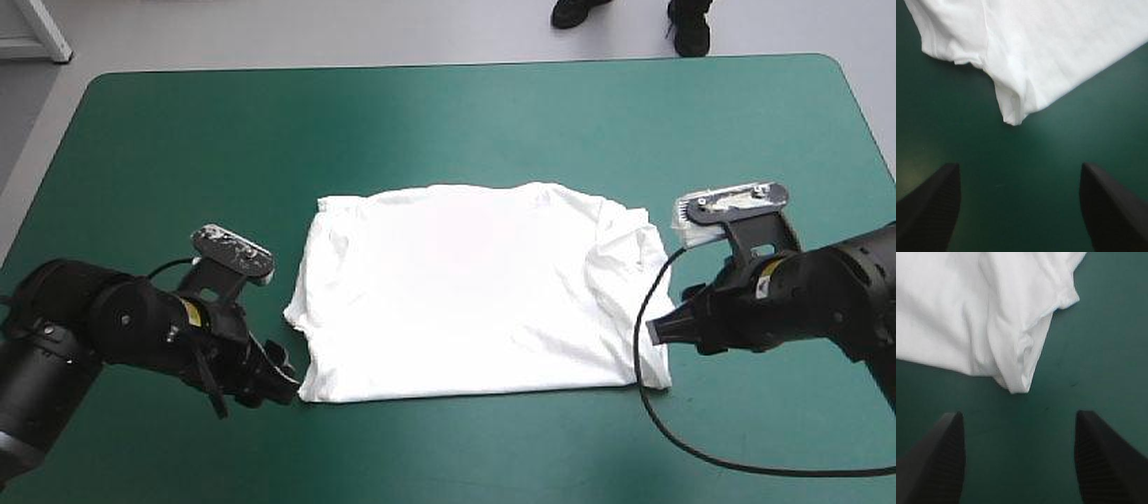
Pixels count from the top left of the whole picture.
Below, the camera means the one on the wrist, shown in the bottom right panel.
[request] For the log: distance between point (1105, 399) and the rumpled sleeve at (1069, 262)?
[reply] The actual distance between point (1105, 399) and the rumpled sleeve at (1069, 262) is close to 0.123 m.
[request] For the log: distance between point (1092, 469) and point (982, 372)?
[reply] The actual distance between point (1092, 469) and point (982, 372) is close to 0.203 m.
[request] For the log: distance between point (1123, 271) and point (996, 463)?
[reply] The actual distance between point (1123, 271) and point (996, 463) is close to 0.203 m.
[request] For the log: distance between point (1119, 261) and point (1112, 372)?
[reply] The actual distance between point (1119, 261) and point (1112, 372) is close to 0.100 m.
[request] Is the rumpled sleeve at (1069, 262) out past 0.73 m from the camera?
[reply] no
